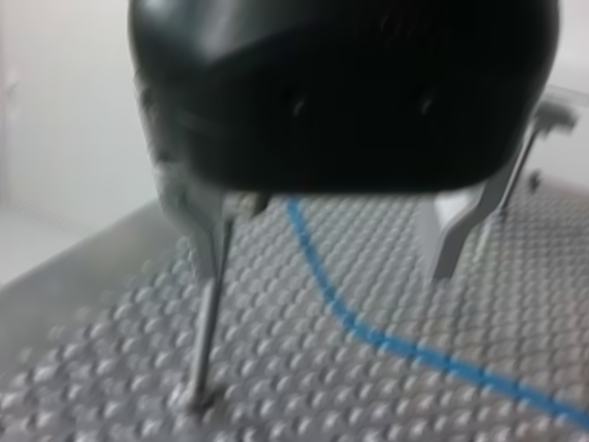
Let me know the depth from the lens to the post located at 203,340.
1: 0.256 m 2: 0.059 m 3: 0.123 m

1

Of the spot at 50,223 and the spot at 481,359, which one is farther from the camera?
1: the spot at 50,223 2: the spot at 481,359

1

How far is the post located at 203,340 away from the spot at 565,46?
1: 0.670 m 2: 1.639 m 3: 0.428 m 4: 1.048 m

4

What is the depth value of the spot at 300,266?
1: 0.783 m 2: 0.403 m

2

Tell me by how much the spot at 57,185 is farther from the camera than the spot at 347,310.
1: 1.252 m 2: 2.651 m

1

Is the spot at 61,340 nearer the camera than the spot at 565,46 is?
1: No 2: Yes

2

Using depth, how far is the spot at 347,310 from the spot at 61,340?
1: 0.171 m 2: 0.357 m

1

